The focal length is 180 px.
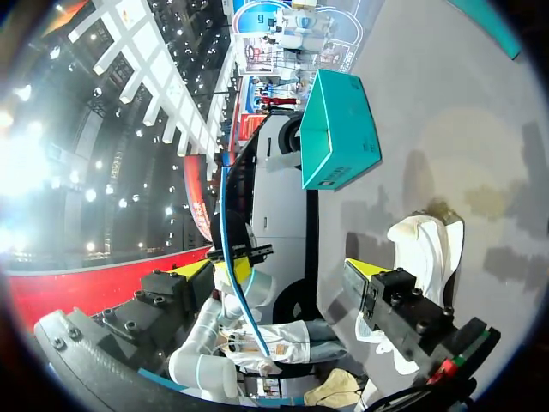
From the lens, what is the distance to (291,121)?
294.0 centimetres

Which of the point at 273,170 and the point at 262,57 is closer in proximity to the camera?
the point at 273,170

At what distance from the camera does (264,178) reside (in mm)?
2740

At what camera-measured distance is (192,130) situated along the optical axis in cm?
666.5

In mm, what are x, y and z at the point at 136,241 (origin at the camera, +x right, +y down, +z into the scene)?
(-4538, 1410, 4420)

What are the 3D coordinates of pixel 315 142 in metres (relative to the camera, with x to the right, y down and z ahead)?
(0.165, -0.246, 0.784)

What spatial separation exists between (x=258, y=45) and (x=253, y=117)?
2.84m

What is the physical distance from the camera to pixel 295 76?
16.871 feet

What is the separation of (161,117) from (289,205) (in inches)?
230.89

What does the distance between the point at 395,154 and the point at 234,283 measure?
15.69 inches

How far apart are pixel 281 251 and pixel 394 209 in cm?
237.9

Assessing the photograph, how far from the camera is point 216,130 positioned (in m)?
7.01

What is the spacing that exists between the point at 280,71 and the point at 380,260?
6.61 metres

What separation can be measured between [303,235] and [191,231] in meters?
5.49

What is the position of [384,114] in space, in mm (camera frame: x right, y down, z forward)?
(263, -205, 362)

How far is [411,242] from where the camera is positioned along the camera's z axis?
179mm

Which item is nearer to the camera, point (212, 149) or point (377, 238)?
point (377, 238)

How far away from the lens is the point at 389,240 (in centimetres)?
36.1

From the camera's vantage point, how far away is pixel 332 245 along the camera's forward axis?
2.472 ft

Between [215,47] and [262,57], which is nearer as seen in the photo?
[262,57]

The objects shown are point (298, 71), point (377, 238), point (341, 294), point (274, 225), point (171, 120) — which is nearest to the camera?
point (377, 238)

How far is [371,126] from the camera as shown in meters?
0.41

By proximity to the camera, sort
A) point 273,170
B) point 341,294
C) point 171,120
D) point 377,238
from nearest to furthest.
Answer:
point 377,238 < point 341,294 < point 273,170 < point 171,120
